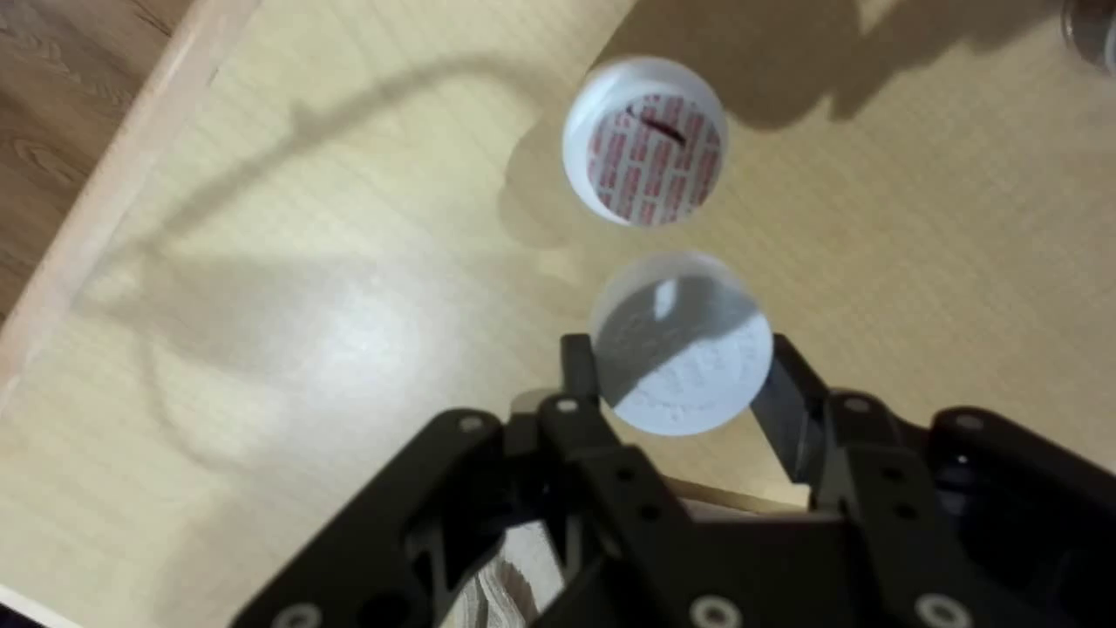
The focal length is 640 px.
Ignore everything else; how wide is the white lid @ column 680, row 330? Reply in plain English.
It's about 42 mm across.
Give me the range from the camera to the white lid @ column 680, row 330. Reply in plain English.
Maybe 150 mm.
